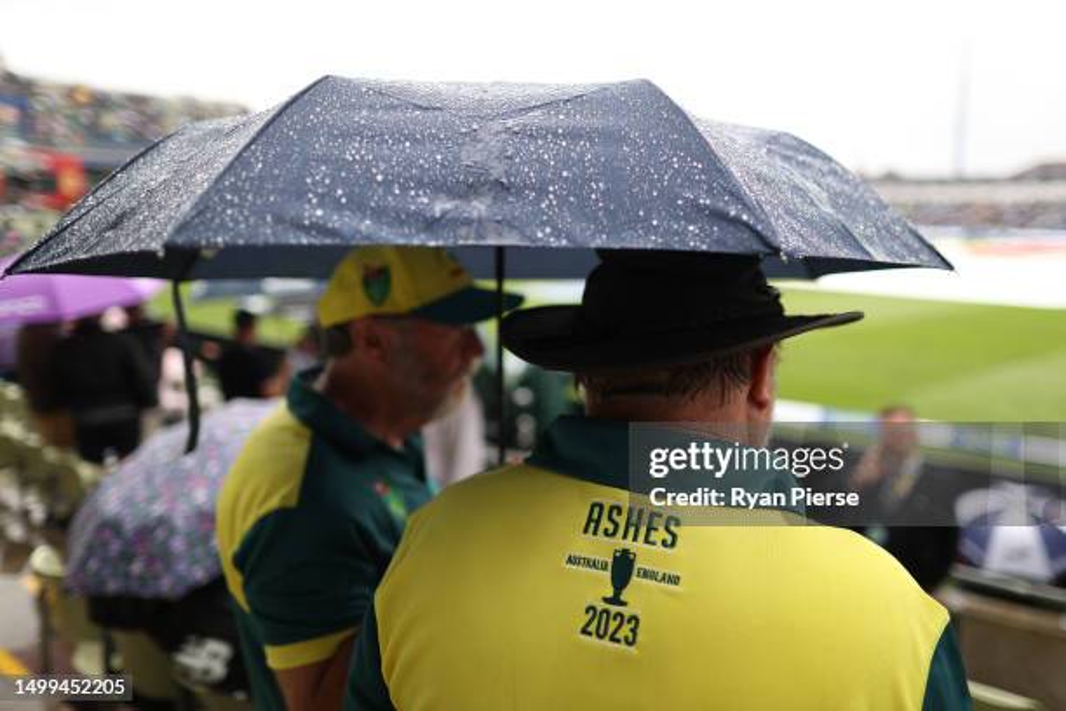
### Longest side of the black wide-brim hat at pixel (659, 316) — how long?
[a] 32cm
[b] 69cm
a

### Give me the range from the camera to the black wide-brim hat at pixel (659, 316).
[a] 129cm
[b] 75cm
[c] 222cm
a

